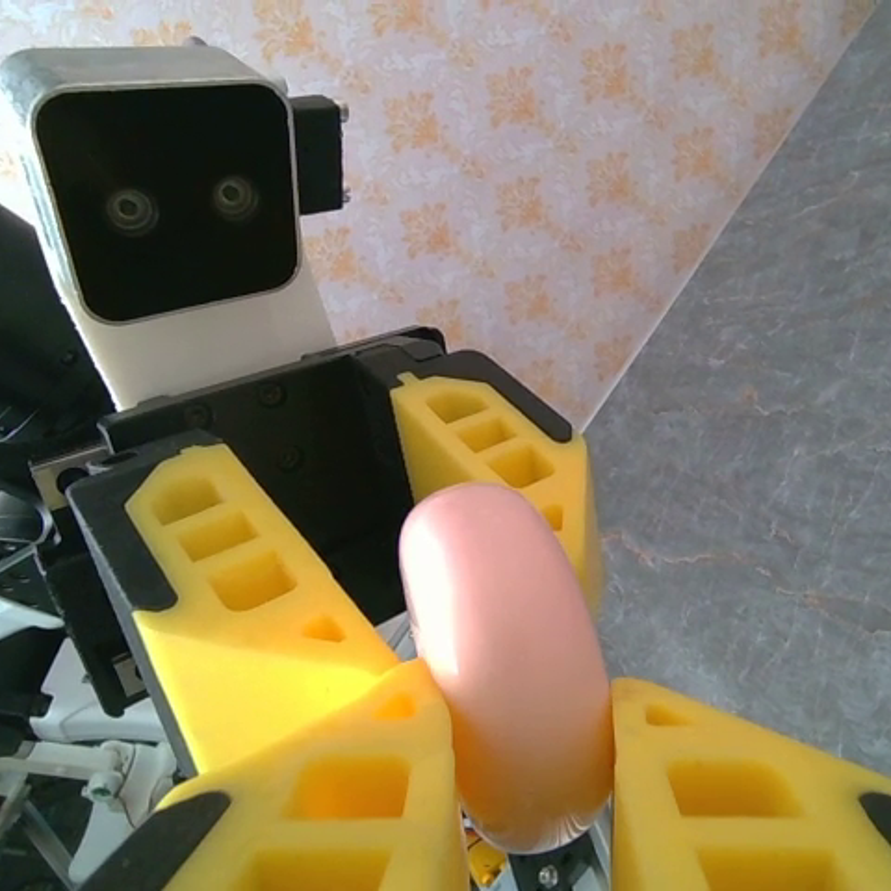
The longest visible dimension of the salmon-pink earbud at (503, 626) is 4.4 centimetres.
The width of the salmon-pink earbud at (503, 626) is 1.9 centimetres.
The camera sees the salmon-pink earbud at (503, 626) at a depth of 8.1 centimetres.
